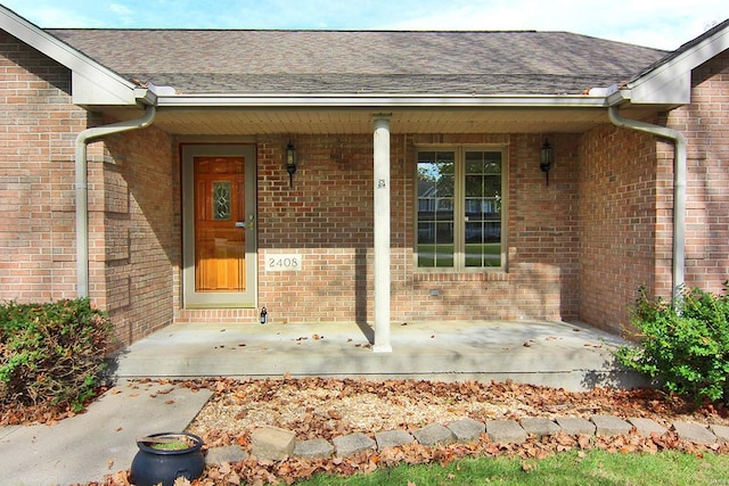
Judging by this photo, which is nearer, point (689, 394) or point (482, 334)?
point (689, 394)

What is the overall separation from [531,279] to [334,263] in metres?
2.72

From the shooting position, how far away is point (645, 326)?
422cm

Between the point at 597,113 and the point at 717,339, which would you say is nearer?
the point at 717,339

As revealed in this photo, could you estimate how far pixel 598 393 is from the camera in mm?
4582

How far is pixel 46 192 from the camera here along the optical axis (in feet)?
15.7

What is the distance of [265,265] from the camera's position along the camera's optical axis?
6.46 metres

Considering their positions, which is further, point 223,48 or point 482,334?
point 223,48

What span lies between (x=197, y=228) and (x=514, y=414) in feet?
15.4

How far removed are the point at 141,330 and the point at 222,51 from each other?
14.0 feet

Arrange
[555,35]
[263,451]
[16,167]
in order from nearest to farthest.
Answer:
[263,451] < [16,167] < [555,35]

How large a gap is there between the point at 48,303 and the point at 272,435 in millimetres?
2885

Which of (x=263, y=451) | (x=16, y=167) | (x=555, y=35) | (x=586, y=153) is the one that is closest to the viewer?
(x=263, y=451)

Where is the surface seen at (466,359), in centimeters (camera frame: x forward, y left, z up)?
(475, -102, -116)

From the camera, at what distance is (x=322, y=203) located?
6.46m

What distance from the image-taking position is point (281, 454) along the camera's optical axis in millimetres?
3133

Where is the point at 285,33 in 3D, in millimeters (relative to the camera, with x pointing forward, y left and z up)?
(8328, 1390, 3680)

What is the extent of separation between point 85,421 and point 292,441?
184 centimetres

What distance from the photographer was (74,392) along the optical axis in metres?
4.04

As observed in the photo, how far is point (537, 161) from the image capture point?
6.49 meters

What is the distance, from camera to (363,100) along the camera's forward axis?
4730 millimetres

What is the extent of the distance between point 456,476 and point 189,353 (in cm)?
305

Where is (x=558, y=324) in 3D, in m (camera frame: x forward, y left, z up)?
(6.21, -2.54, -1.07)
